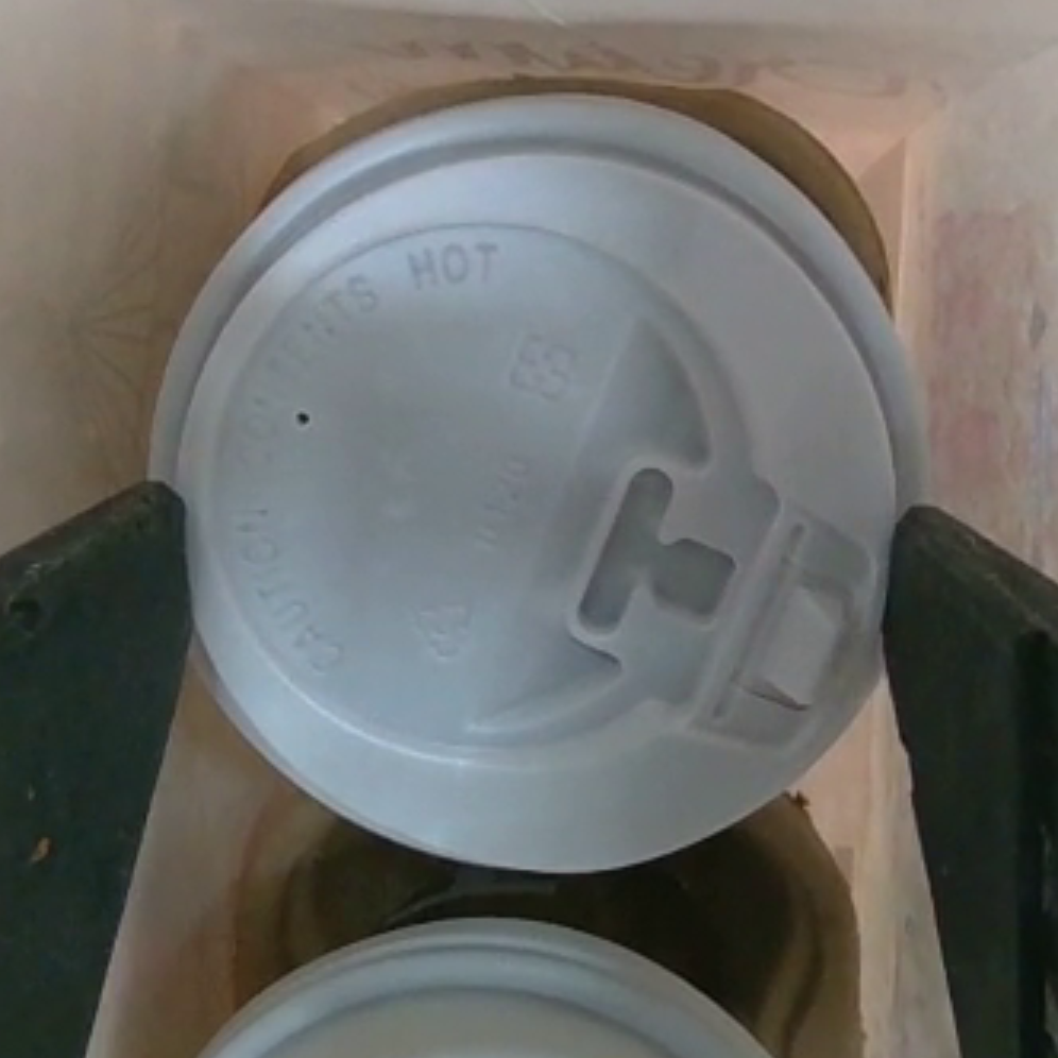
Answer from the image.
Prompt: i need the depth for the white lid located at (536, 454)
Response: 145 millimeters from the camera.

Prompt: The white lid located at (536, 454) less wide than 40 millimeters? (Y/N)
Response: N.

